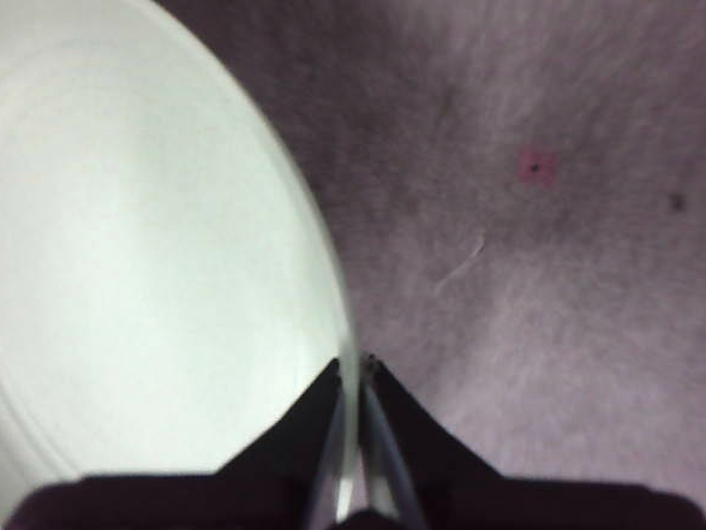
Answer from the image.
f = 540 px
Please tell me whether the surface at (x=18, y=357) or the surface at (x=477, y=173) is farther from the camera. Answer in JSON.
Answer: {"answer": "surface at (x=18, y=357)"}
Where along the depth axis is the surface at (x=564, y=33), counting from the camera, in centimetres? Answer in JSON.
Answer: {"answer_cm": 14.8}
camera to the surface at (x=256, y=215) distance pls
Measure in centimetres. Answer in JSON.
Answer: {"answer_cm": 15.0}
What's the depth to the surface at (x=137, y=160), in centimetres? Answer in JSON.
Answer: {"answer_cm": 16.3}
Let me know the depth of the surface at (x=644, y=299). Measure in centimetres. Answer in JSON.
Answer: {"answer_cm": 15.6}
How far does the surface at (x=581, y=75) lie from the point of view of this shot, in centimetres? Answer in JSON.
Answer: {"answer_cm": 14.9}
